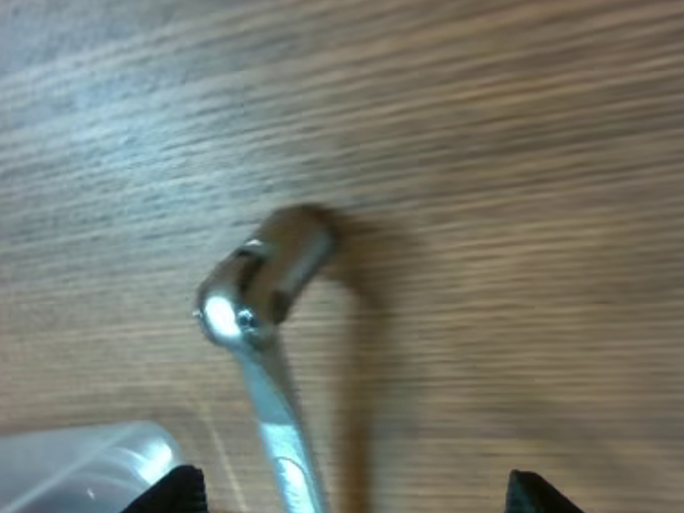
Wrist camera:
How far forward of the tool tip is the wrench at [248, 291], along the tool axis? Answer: 0.8 in forward.
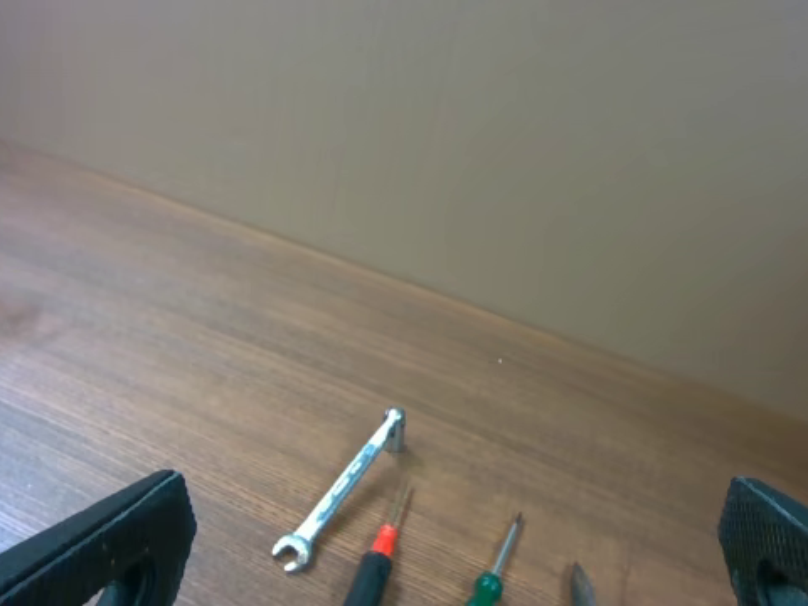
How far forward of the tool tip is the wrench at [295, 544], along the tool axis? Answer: 5.5 in forward.
